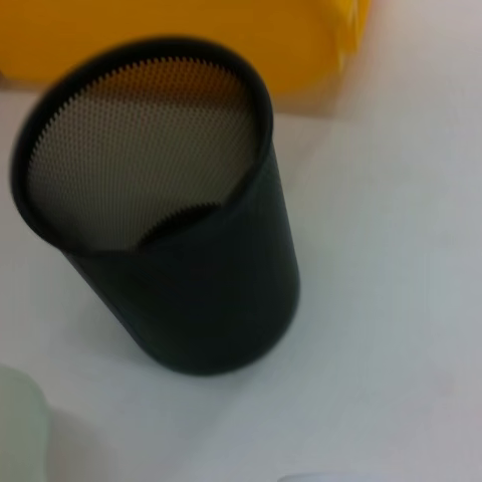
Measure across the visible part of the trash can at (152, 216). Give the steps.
Physical size ≈ 12.5 cm
Edges: (125, 46), (177, 370)
Size in the image = √((177 - 125)² + (370 - 46)²) = 328 px
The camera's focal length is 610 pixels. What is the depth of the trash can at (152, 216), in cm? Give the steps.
Depth = focal length × physical size / size in the image = 610 × 12.5 / 328 = 23.2 cm
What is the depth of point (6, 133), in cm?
35.7
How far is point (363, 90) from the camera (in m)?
0.306
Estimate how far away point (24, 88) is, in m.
0.372
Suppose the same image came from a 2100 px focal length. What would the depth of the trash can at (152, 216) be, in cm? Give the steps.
Depth = focal length × physical size / size in the image = 2100 × 12.5 / 328 = 80.0 cm
